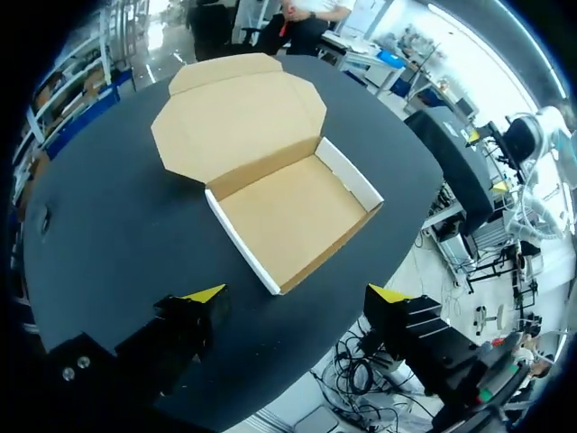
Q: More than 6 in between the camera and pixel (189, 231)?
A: yes
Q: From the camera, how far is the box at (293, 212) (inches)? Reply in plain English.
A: In camera coordinates, the box at (293, 212) has a depth of 10.4 in.
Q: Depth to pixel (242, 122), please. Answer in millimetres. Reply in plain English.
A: The distance from the camera to pixel (242, 122) is 216 mm.
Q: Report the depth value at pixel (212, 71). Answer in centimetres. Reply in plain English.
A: Pixel (212, 71) appears at a camera distance of 18.0 cm.
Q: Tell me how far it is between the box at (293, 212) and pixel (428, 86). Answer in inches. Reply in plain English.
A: The box at (293, 212) and pixel (428, 86) sit about 165.9 in from each other.
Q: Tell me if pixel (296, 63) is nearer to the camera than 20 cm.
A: no
